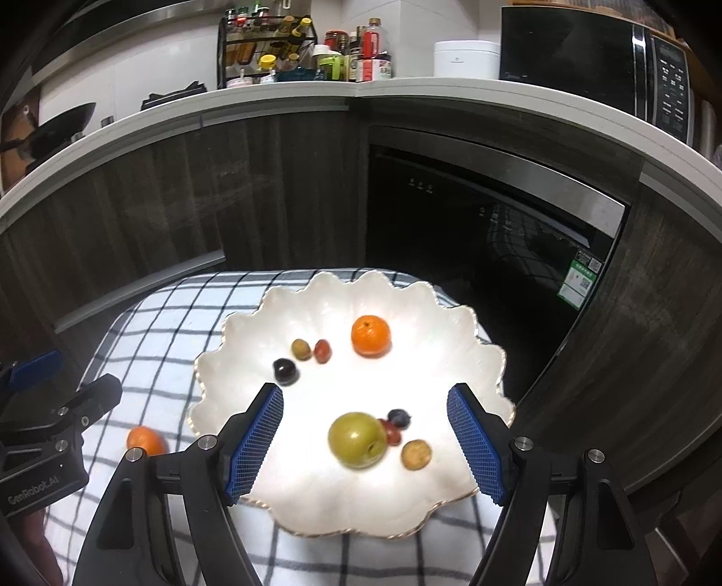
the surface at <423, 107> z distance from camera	43.4 cm
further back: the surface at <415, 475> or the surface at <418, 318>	the surface at <418, 318>
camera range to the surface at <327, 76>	60.6 cm
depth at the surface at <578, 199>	26.9 cm
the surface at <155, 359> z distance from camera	29.4 cm
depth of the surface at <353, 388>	28.5 cm
